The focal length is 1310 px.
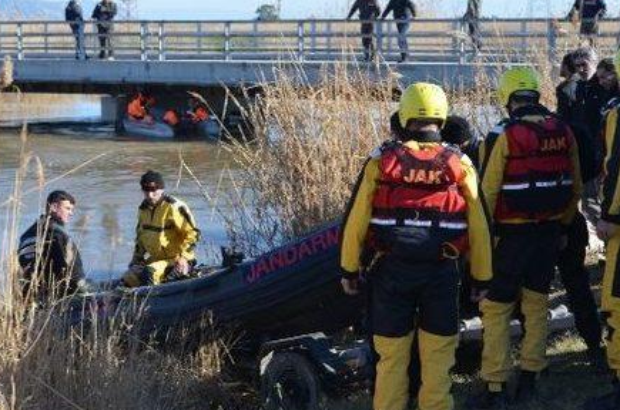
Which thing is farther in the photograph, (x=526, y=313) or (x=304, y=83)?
(x=304, y=83)

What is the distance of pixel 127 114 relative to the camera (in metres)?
27.3

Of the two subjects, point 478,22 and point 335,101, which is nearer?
point 335,101

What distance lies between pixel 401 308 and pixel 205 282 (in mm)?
2227

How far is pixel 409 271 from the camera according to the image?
200 inches

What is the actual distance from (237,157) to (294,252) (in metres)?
3.40

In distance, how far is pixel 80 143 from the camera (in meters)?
26.1

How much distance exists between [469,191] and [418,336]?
622mm

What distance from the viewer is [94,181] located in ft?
63.3

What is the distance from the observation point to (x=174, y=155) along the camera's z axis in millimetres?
23059

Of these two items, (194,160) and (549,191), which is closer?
(549,191)

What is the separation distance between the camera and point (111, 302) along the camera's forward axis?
703 cm

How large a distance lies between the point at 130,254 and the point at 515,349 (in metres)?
6.49

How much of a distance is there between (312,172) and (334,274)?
2.83m

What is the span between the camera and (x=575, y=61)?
7.93 meters

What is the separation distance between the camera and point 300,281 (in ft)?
21.7

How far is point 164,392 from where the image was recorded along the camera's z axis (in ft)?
20.0

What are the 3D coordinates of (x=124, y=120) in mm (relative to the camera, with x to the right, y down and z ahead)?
(-3883, -1778, 27461)

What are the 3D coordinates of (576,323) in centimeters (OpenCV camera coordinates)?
(130, 58, 639)

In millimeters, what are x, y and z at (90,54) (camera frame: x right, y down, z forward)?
(-4810, -3295, 28687)

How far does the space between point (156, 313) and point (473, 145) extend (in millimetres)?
2010

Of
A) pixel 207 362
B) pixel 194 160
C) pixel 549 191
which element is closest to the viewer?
pixel 549 191

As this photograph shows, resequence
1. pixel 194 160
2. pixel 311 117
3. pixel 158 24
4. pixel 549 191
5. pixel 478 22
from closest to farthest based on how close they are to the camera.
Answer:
1. pixel 549 191
2. pixel 311 117
3. pixel 478 22
4. pixel 194 160
5. pixel 158 24
